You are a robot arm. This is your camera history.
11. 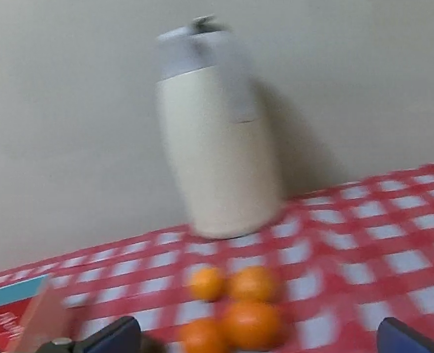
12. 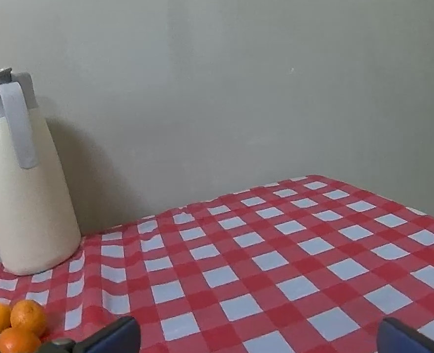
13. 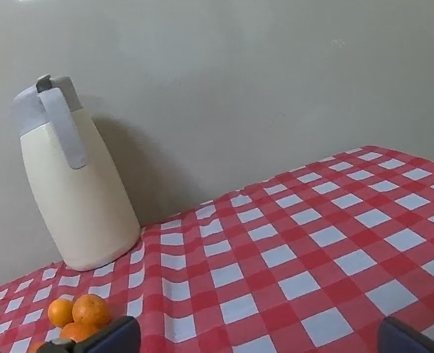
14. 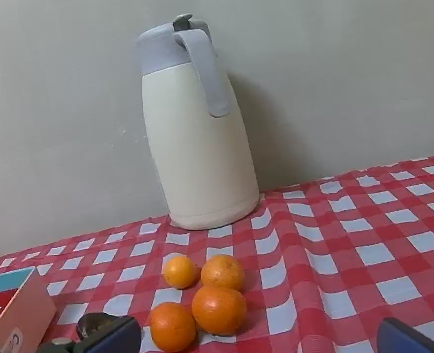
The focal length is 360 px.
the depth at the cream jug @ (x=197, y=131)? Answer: 438 millimeters
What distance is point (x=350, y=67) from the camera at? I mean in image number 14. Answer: 538 millimeters
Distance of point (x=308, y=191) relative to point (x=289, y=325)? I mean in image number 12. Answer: 328 millimeters
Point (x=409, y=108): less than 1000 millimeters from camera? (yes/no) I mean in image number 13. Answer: yes
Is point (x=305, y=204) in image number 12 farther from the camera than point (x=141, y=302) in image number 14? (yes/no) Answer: yes
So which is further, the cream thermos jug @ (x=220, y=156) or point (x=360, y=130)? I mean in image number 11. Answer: point (x=360, y=130)
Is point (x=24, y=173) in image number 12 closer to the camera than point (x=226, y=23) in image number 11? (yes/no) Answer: yes
